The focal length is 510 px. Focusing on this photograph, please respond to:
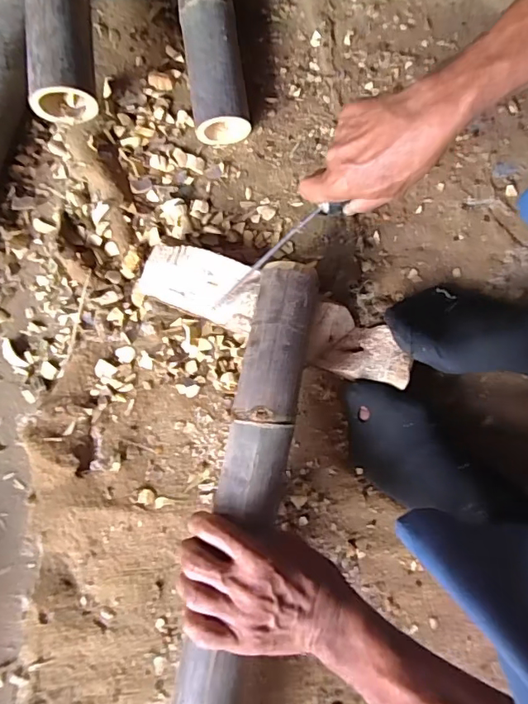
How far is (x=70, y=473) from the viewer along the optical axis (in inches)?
21.31

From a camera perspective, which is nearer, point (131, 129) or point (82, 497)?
point (82, 497)

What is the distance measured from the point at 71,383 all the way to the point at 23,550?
0.562 feet

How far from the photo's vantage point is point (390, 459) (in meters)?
0.527

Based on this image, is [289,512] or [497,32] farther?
[289,512]

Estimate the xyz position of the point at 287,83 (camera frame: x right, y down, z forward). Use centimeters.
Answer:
(3.0, -34.9, 63.1)

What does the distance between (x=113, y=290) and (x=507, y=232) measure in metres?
0.471

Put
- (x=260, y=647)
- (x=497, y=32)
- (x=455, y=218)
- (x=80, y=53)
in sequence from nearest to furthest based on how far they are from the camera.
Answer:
(x=497, y=32) < (x=260, y=647) < (x=80, y=53) < (x=455, y=218)

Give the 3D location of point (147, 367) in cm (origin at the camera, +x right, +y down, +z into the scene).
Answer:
(-12.9, 1.5, 57.4)

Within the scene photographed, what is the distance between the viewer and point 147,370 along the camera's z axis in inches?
22.58

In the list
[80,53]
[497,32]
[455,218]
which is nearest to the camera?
[497,32]

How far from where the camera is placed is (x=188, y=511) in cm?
54.2

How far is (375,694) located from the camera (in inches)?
15.14

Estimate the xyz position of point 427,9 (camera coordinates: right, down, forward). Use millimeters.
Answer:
(223, -468, 651)

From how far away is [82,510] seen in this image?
21.10 inches

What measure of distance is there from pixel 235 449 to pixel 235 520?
60mm

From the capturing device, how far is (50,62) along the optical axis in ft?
1.679

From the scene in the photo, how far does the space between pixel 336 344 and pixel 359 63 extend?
0.381 m

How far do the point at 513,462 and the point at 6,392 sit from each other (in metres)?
0.561

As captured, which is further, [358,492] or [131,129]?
[131,129]

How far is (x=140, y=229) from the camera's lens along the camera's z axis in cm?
60.2

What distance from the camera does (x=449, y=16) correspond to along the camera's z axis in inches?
25.48

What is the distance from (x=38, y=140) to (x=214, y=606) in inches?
21.91
